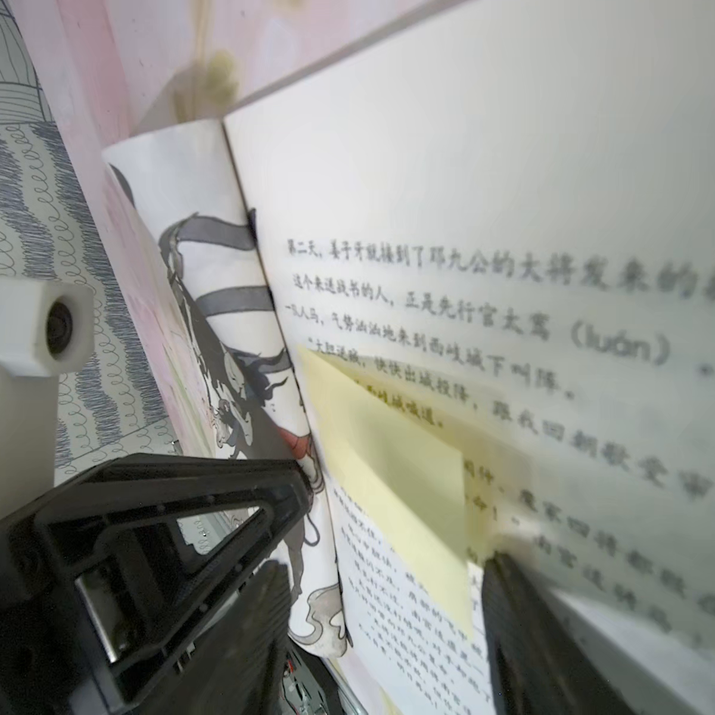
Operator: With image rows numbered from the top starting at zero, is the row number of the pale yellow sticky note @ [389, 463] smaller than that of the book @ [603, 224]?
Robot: No
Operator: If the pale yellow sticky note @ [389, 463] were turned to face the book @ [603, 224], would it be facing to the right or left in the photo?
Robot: Right
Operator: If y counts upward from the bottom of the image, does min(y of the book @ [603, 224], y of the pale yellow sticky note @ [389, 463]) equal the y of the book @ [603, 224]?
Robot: No
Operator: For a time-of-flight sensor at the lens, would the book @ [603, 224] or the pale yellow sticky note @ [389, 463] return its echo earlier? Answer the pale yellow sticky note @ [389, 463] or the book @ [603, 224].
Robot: The book
